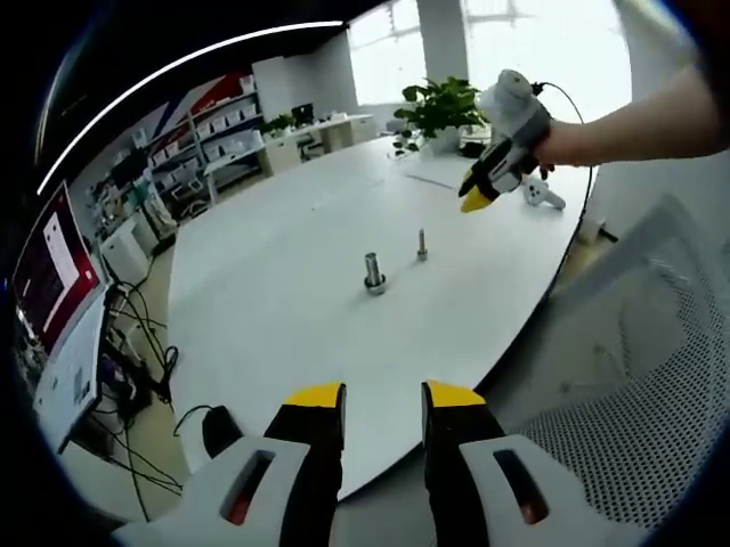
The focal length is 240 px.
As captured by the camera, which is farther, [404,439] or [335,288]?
[335,288]

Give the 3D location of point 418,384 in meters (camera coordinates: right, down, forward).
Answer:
(0.048, 0.131, 0.271)

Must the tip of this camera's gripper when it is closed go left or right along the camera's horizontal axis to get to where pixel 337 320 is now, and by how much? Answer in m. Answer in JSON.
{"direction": "left", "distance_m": 0.061}

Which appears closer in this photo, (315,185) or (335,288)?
(335,288)

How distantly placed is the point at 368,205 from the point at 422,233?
0.260 m

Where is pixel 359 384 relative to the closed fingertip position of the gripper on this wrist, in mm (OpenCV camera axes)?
(-21, 84, 156)

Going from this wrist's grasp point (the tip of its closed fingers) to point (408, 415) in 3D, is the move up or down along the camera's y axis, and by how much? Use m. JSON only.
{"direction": "down", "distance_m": 0.109}

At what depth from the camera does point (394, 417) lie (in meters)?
0.244

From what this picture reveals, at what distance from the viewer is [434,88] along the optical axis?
2.606ft

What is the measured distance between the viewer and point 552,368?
25.2 cm

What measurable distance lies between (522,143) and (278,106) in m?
5.747

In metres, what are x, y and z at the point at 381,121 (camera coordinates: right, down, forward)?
(0.046, -2.644, 3.495)

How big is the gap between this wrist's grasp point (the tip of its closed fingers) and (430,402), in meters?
0.044

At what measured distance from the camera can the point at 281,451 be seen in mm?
54

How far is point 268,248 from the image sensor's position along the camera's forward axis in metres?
0.539

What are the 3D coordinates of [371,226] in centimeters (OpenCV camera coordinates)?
(-1.7, -11.6, 54.3)

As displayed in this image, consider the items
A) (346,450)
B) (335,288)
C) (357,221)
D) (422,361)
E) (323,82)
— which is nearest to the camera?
(346,450)

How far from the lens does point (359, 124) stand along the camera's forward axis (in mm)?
2989

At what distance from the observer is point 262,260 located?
1.664 feet

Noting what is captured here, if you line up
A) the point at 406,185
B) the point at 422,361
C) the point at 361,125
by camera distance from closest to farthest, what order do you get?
the point at 422,361 < the point at 406,185 < the point at 361,125

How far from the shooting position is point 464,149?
893 mm

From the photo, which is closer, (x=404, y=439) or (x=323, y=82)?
(x=404, y=439)

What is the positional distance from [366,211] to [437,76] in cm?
278.8

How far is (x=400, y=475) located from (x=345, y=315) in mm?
243

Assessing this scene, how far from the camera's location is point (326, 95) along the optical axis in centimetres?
408.3

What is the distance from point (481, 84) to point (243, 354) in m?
2.929

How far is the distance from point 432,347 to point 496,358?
88mm
